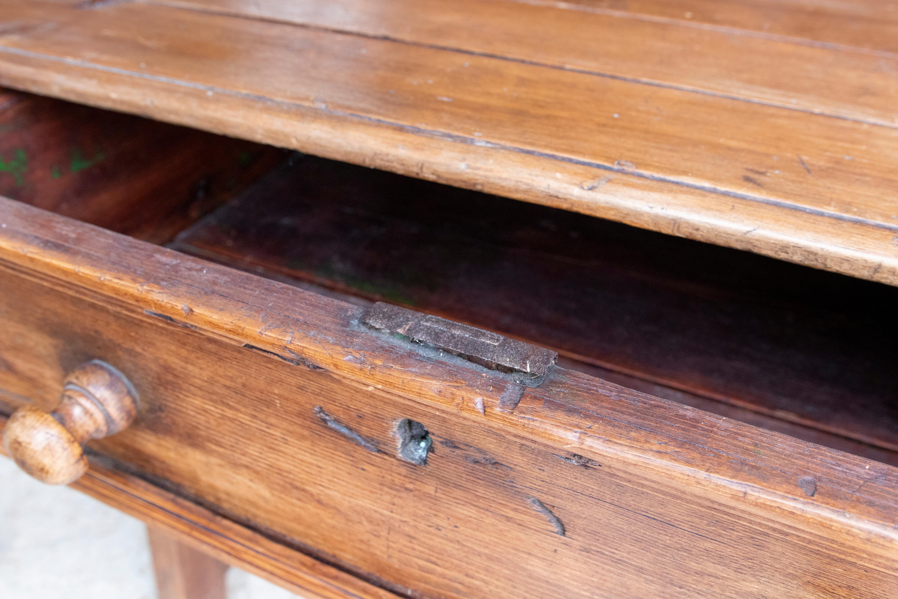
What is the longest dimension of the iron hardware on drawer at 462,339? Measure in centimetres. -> approximately 6.8 cm
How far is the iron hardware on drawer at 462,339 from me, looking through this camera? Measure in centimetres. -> approximately 32.6 cm
